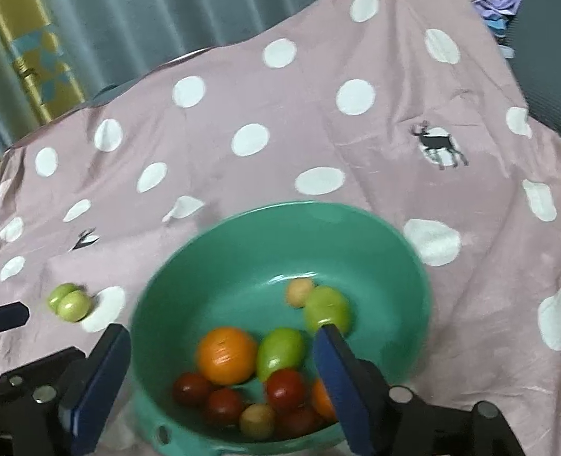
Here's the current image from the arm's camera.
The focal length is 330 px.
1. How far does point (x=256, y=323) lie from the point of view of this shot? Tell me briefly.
I'd estimate 10.9 in.
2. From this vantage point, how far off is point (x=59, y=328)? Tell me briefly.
The depth is 13.0 in.
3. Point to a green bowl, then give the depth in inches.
(x=383, y=261), 9.5 in
